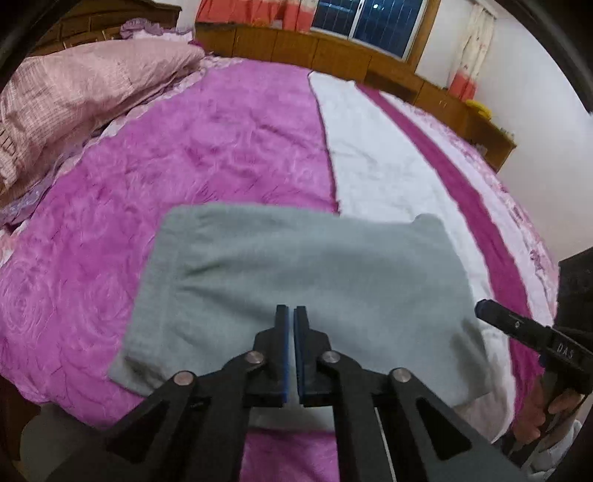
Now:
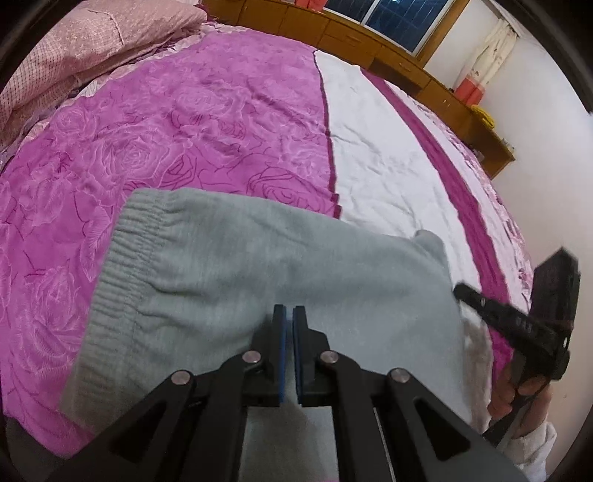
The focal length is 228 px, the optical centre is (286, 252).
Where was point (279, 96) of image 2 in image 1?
[281, 123]
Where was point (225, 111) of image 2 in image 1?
[236, 142]
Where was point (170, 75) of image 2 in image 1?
[182, 114]
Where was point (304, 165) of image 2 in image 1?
[308, 181]
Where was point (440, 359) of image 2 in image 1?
[446, 329]
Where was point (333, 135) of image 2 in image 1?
[332, 152]
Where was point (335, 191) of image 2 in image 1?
[337, 199]
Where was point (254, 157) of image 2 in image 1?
[264, 178]
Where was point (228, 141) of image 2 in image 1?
[241, 168]
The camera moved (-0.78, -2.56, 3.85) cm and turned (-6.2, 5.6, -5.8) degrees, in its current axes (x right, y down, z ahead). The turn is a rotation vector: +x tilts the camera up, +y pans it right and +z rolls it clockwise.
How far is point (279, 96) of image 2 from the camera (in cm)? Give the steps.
Match in image 1: (281, 123)
Lens distortion: too large to triangulate
Depth ≈ 31.6 cm
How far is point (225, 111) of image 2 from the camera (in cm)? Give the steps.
Match in image 1: (236, 142)
Lens distortion: too large to triangulate
Depth ≈ 24.4 cm
